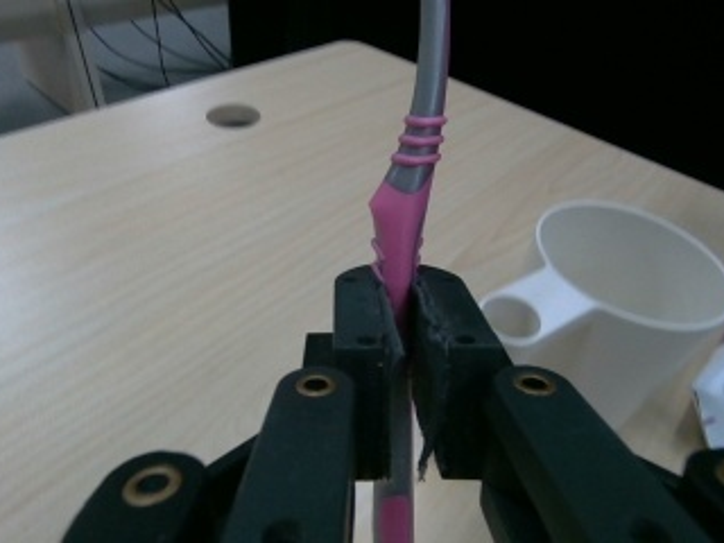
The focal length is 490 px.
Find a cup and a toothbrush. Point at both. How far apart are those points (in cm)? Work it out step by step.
Cup: at (609, 315), depth: about 17.3 cm
Toothbrush: at (399, 197), depth: about 8.8 cm
Gap in the image plane: about 8.7 cm
Depth gap = 17.3 - 8.8 = 8.5 cm
Total distance = sqrt(gap in the image plane^2 + depth gap^2) = sqrt(8.7^2 + 8.5^2) = 12.2 cm
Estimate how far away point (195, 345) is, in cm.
26.3
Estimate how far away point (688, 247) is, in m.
0.213
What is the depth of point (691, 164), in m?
0.701
